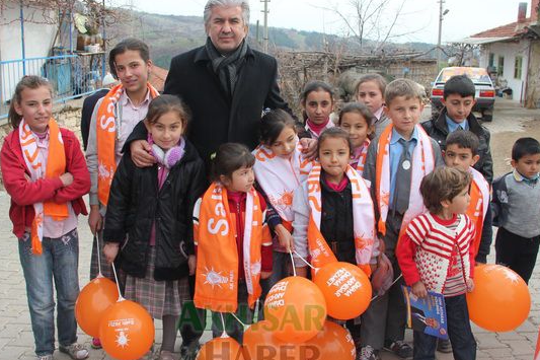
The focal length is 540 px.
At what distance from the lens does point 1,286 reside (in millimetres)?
4754

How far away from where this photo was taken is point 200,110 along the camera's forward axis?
3111 millimetres

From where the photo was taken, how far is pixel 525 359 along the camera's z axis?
3.44 metres

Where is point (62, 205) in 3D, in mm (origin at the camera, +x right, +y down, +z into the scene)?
(-1198, 146, 3060)

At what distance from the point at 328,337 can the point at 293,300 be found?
0.50 metres

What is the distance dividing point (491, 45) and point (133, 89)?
96.5ft

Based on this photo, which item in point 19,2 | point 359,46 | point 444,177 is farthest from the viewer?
point 359,46

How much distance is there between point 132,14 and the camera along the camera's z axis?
1676 cm

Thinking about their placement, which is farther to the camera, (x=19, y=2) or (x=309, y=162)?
(x=19, y=2)

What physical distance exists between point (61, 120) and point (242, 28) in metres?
8.64

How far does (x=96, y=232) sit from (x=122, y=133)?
2.02 ft

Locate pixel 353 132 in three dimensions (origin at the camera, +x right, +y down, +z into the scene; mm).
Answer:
(500, -287, 3250)

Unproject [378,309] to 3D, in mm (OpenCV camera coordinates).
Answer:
(649, 777, 3254)

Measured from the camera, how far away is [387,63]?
18720 mm

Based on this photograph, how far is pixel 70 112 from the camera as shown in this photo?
431 inches

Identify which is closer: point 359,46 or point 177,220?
point 177,220

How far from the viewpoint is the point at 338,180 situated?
118 inches

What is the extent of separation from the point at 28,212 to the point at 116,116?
2.41ft

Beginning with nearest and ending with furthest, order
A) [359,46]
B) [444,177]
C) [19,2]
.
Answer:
[444,177]
[19,2]
[359,46]

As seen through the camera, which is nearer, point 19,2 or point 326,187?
point 326,187

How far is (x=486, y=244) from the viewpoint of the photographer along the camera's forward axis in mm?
3239

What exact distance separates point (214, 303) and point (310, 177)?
0.85 meters

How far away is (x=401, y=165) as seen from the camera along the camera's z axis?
312 centimetres
